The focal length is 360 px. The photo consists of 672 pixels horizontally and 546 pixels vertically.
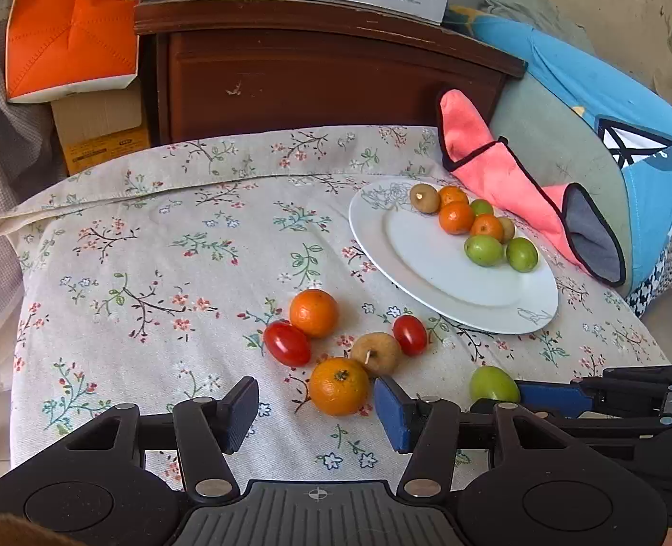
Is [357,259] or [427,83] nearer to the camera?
[357,259]

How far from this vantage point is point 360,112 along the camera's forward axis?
387mm

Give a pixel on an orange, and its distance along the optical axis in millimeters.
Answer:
[339, 386], 173 millimeters

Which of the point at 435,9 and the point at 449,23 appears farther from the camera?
the point at 449,23

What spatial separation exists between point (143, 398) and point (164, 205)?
0.183m

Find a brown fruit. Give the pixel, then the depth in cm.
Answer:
[375, 353], 19.0 cm

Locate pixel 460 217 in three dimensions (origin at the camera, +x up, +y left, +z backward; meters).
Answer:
(0.052, -0.114, -0.309)

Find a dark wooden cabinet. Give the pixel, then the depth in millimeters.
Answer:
(319,78), 337 millimeters

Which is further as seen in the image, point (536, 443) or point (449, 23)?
point (449, 23)

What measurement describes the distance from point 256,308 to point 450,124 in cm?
34.6

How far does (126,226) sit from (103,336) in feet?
0.358

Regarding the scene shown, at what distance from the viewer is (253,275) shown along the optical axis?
0.806 feet

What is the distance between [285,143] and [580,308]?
341 millimetres

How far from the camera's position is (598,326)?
0.936 ft

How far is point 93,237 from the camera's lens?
242 millimetres

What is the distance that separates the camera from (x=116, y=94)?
340mm

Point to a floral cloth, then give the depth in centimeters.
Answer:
[166, 264], 23.5 centimeters

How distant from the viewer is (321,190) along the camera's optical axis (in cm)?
34.2

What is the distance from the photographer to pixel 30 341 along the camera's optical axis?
0.551ft

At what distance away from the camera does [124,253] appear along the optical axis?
235 mm

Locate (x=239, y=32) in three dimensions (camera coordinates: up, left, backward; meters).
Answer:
(0.224, 0.085, -0.266)
